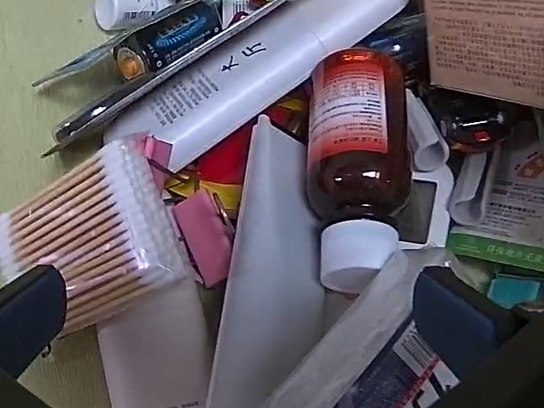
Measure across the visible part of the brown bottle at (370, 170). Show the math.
Actual size ≈ 4.0 cm
Edges: (307, 170), (410, 170)
Apparent size = 410 − 307 = 103 px
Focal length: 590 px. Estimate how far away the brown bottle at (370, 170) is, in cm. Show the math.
Distance = focal length × actual size ÷ apparent size = 590 × 4.0 ÷ 103 = 22.9 cm
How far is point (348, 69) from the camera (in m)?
0.244
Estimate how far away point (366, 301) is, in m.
0.186
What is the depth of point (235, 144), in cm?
26.3
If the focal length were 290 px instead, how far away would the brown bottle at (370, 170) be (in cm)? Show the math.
Distance = focal length × actual size ÷ apparent size = 290 × 4.0 ÷ 103 = 11.3 cm
